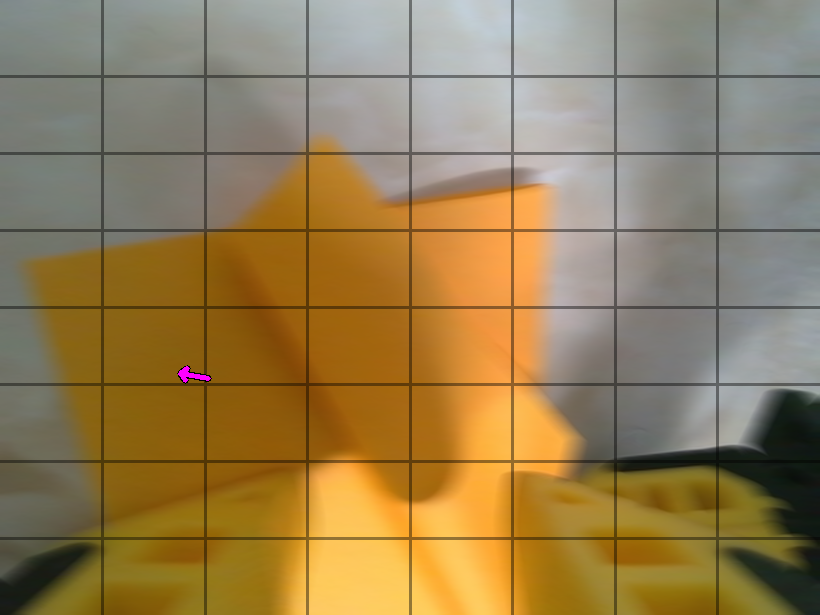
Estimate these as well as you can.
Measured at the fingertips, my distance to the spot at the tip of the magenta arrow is 0.046 m.
